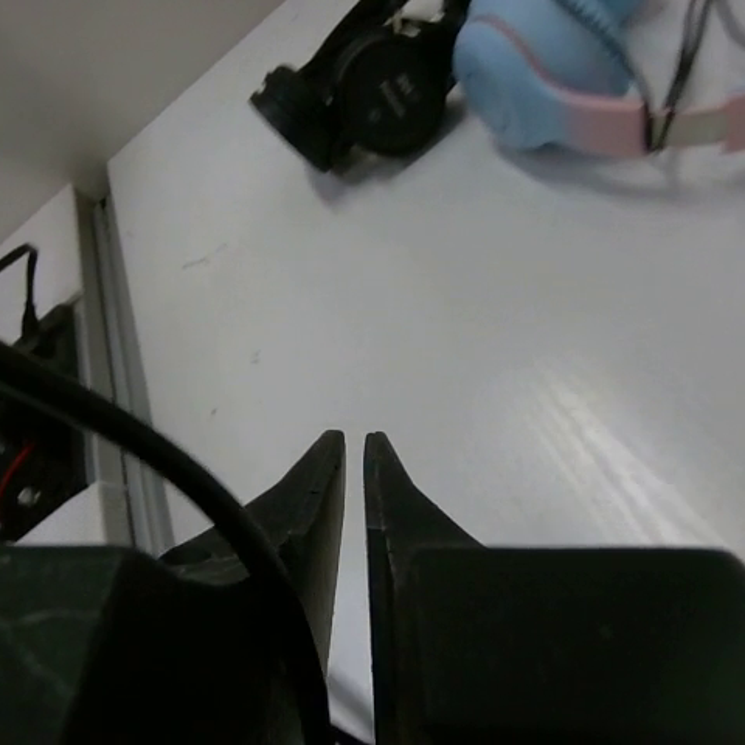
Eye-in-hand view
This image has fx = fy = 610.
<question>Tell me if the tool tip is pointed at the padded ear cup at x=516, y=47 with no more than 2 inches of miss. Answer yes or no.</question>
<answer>No</answer>
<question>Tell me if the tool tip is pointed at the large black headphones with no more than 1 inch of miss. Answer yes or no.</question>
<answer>No</answer>
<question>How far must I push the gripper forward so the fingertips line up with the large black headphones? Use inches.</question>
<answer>It's 10.4 inches.</answer>
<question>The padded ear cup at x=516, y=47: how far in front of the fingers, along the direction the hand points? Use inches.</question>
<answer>About 7.9 inches, forward only.</answer>
